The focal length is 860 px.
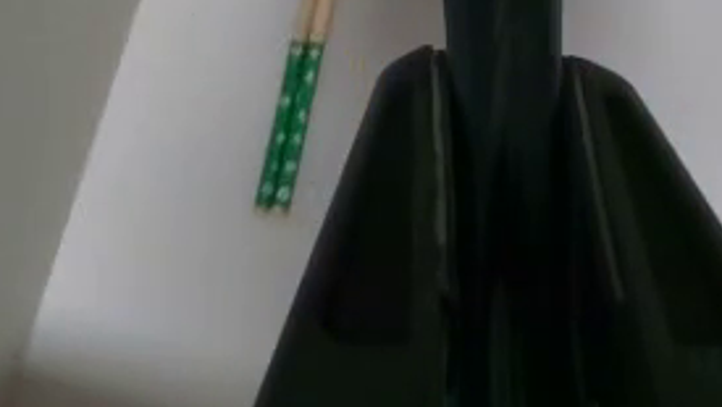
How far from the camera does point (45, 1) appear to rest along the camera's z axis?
0.32 metres

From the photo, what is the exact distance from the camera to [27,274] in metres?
0.37

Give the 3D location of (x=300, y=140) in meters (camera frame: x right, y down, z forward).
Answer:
(-0.025, -0.028, 0.375)

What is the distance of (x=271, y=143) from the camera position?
375mm

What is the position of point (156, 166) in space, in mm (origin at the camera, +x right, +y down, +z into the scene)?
(-87, -17, 382)

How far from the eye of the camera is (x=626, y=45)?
14.18 inches

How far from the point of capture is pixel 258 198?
1.230 feet

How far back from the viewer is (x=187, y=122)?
38.1cm

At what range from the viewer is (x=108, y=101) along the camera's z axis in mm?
380

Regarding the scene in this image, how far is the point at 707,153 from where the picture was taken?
35.4 centimetres

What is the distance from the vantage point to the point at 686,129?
35.6 centimetres

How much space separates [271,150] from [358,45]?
6.0cm

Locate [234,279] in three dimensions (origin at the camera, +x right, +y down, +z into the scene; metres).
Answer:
(-0.052, 0.032, 0.379)

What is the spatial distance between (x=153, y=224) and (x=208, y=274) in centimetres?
3.2
